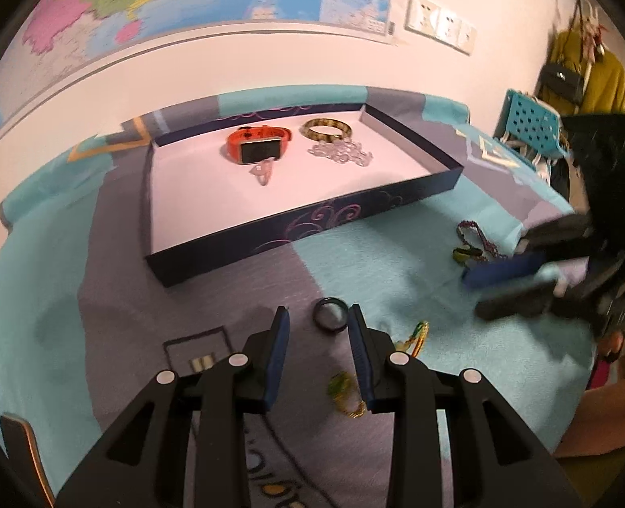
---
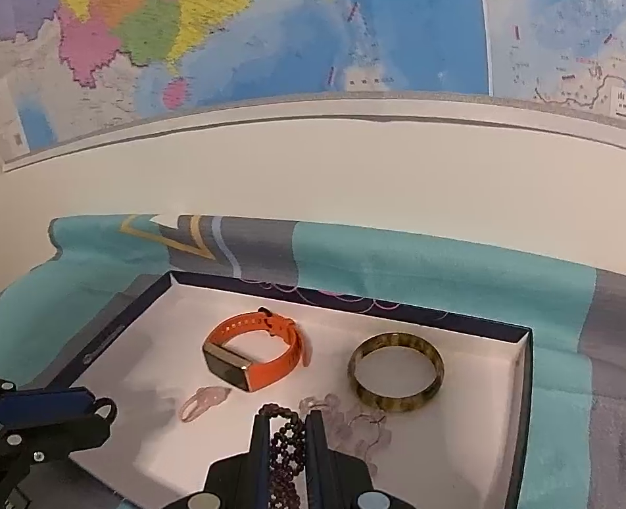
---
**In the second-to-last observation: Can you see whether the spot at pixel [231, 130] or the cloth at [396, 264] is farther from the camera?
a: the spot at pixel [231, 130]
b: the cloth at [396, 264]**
a

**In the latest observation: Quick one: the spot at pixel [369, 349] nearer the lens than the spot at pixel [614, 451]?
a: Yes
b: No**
b

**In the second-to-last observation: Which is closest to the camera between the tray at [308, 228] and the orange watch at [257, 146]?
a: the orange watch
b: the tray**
b

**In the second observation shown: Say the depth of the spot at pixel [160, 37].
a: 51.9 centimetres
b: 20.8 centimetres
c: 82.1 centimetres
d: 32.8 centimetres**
d

